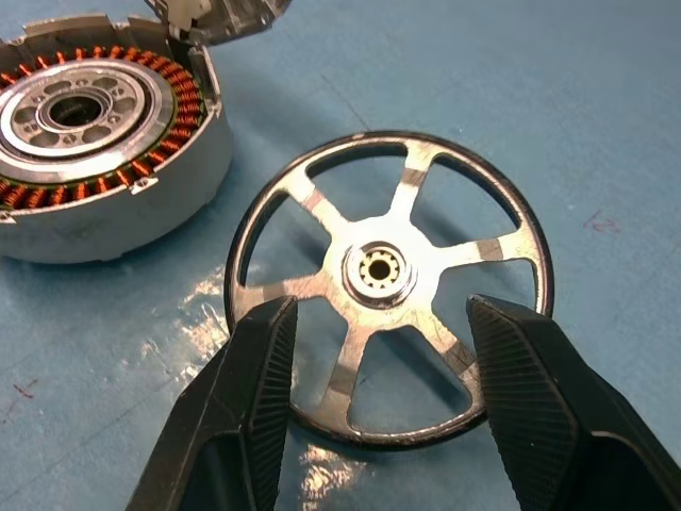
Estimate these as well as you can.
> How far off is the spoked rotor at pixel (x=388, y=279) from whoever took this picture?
About 10.9 cm
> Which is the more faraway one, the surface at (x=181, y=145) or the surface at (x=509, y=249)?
The surface at (x=181, y=145)
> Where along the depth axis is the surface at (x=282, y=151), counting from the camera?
About 17.3 cm
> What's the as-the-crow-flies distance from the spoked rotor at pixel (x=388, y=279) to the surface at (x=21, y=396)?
About 11.1 cm
